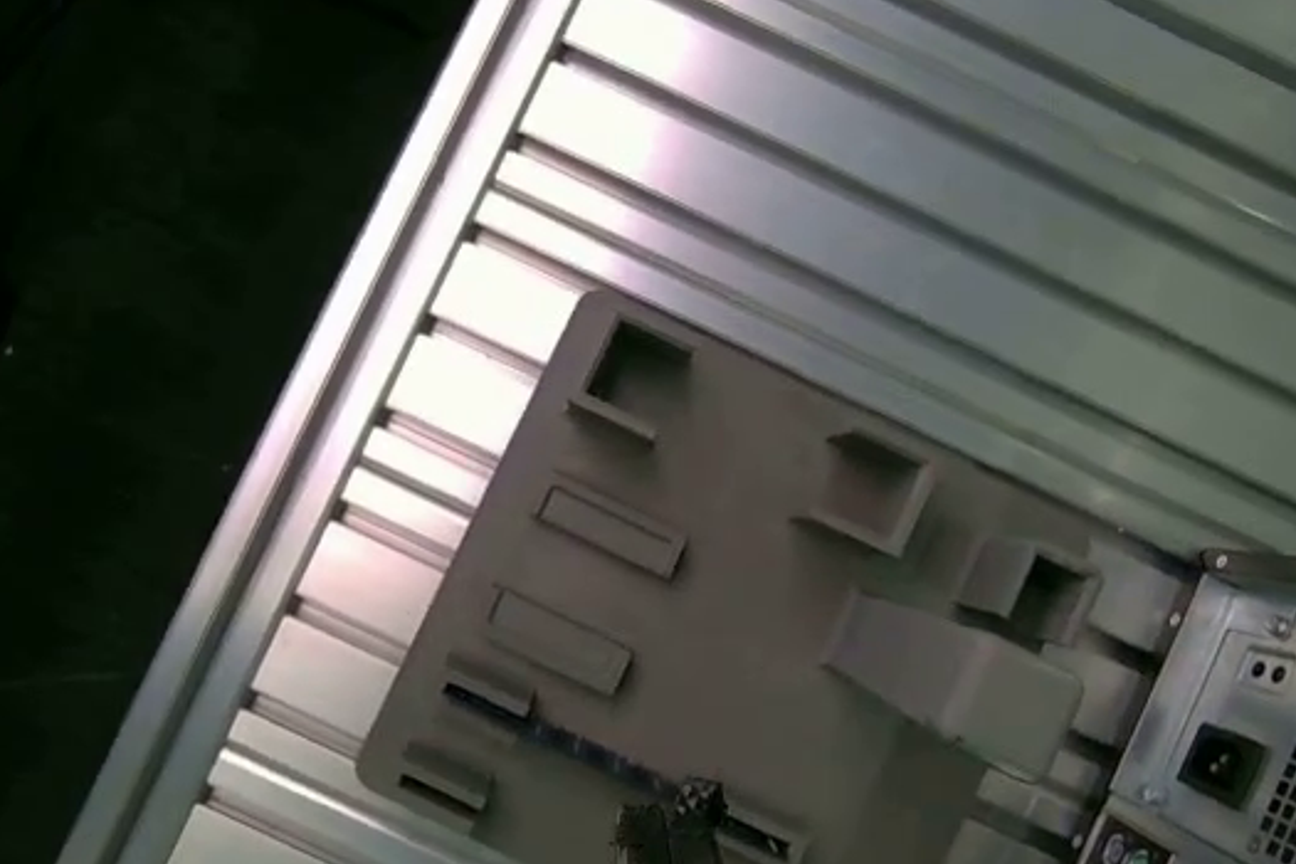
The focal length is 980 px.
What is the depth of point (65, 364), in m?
1.19
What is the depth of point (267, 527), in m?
0.38
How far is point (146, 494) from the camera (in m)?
1.19
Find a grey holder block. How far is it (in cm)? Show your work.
Pixel: (968, 685)
Endpoints: (928, 727), (976, 629)
Size in pixels = √((976 - 928)² + (727 - 629)²) = 109 px
Physical size ≈ 2.7 cm
Depth = focal length · physical size / size in pixels = 980 · 2.7 / 109 = 24.3 cm
